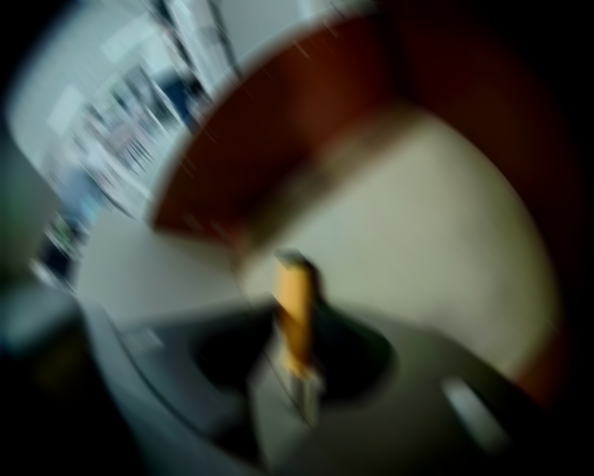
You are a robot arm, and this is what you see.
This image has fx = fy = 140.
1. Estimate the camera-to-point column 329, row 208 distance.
115 millimeters
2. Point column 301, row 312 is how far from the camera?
99 millimeters
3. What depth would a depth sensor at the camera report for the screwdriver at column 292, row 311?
99 millimeters
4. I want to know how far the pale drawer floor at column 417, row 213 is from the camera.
82 millimeters
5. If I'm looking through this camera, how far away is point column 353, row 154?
111 millimeters
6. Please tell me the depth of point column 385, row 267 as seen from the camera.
89 millimeters
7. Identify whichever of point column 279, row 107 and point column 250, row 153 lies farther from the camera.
point column 250, row 153
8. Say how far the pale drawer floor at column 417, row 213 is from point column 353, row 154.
73 millimeters
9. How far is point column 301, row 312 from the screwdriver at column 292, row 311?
6 millimeters
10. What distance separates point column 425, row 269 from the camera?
75 millimeters
